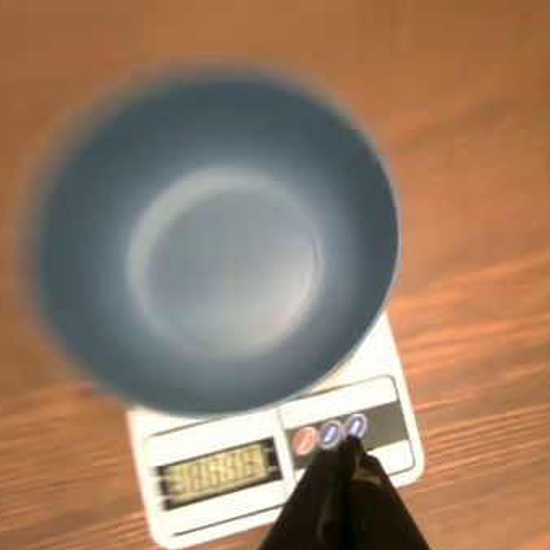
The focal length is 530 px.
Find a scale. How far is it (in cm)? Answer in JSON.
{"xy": [219, 466], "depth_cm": 28.9}
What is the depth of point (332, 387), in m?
0.30
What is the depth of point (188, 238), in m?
0.30
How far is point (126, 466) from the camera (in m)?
0.30
